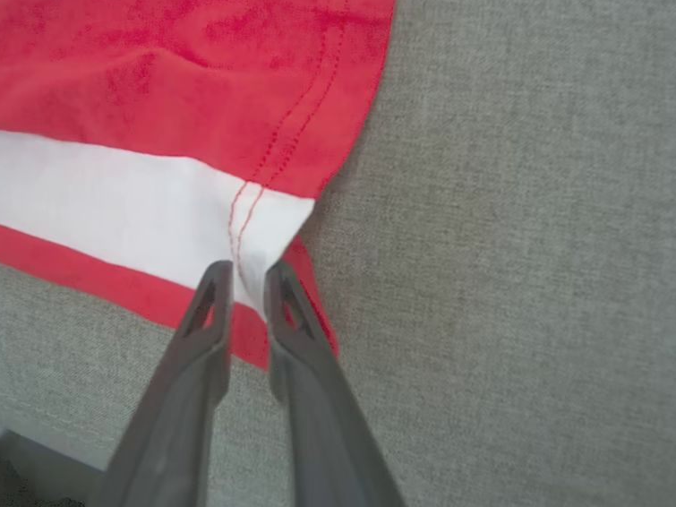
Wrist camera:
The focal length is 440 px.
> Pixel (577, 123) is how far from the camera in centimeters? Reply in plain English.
Estimated at 12 centimeters.
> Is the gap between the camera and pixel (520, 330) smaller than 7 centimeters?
No
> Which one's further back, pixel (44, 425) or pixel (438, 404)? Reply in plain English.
Pixel (44, 425) is more distant.
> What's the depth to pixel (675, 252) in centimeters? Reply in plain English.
Pixel (675, 252) sits about 12 centimeters away.
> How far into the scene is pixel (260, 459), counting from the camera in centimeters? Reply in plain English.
It's roughly 13 centimeters from the lens.
